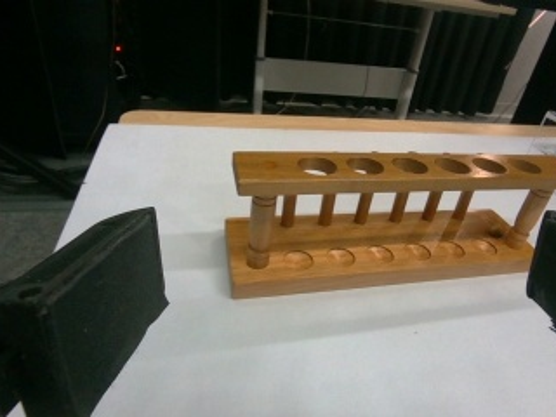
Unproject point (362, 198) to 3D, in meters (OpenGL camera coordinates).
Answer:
(0.064, 0.007, -0.280)

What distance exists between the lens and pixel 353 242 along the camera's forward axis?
0.892 feet

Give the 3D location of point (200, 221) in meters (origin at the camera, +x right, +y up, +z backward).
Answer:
(-0.060, -0.010, -0.302)

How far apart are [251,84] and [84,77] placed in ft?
3.794

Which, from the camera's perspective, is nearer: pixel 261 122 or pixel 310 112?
pixel 261 122

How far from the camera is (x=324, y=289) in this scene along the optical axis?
250 mm

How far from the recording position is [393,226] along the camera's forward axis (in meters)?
0.291

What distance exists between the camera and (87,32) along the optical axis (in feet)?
3.965

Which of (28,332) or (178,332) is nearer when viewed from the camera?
(28,332)

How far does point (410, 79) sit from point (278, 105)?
0.787m

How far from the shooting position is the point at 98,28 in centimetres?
121.6

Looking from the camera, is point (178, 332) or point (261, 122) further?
point (261, 122)

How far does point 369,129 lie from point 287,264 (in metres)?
0.368

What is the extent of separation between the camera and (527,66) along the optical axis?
8.069 feet

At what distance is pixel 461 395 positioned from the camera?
195 millimetres

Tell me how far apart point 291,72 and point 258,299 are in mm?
1661

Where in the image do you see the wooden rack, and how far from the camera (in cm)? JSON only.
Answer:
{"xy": [393, 216], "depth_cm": 29.5}

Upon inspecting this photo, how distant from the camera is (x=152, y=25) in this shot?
179.9cm
